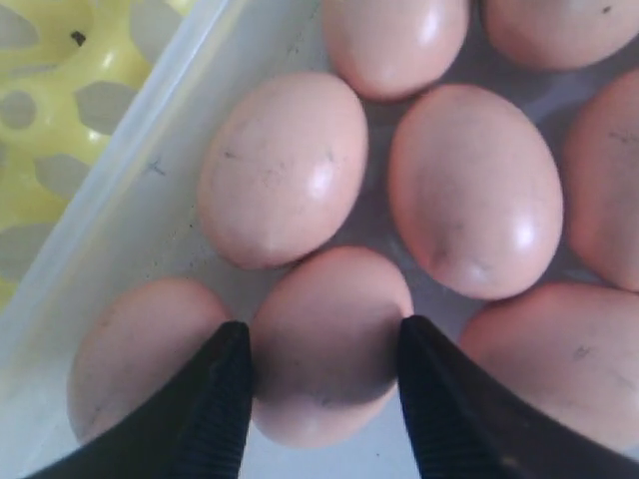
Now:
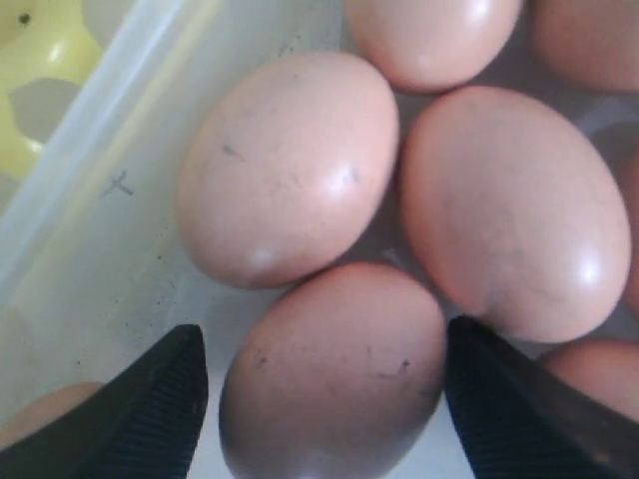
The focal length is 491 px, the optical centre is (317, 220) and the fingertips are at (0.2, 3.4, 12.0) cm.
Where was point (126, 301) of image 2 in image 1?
[164, 264]
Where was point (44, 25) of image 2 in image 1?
[98, 40]
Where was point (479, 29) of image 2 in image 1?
[432, 47]
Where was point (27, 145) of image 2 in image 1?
[87, 133]
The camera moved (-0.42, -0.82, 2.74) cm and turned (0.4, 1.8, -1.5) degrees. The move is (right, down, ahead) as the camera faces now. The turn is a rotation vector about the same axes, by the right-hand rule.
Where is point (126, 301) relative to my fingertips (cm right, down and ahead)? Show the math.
Match in image 1: (164, 264)
Lens distortion: small
Corrected for the turn = (164, 264) rotated by (-0.4, -1.8, 1.5) degrees = (146, 264)
Shift in y = 264 − 301 = -37 px
Pixels from centre = 264 − 220 = 44 px
Depth = (focal length × move down − pixels from centre × move ahead) / shift = (491 × (-0.82) − 44 × 2.74) / (-37) = (-402.62 − 120.56) / (-37) = -523.18 / (-37) = 14.1 cm
Right of the camera = (x − centre x) × depth / focal length = (126 − 317) × 14.1 / 491 = -5.5 cm
Down from the camera = (y − centre y) × depth / focal length = (301 − 220) × 14.1 / 491 = 2.3 cm
Offset = (right, down, depth) − fingertips = (-5.5, 2.3, 14.1) − (0.2, 3.4, 12.0) = (-5.7, -1.1, 2.1) cm
Would closing now pinch that exact spot? no
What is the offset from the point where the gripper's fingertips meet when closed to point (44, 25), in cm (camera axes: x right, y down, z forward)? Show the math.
Match in image 1: (98, 40)
Lens distortion: small
Corrected for the turn = (98, 40) rotated by (-0.4, -1.8, 1.5) degrees = (85, 35)
Shift in x = 85 − 44 = 41 px
Pixels from centre = 85 − 317 = -232 px
Depth = (focal length × move right − pixels from centre × move ahead) / shift = (491 × (-0.42) − (-232) × 2.74) / 41 = (-206.22 − (-635.68)) / 41 = 429.46 / 41 = 10.5 cm
Right of the camera = (x − centre x) × depth / focal length = (44 − 317) × 10.5 / 491 = -5.8 cm
Down from the camera = (y − centre y) × depth / focal length = (25 − 220) × 10.5 / 491 = -4.2 cm
Offset = (right, down, depth) − fingertips = (-5.8, -4.2, 10.5) − (0.2, 3.4, 12.0) = (-6.0, -7.6, -1.5) cm
Would closing now pinch that exact spot? no
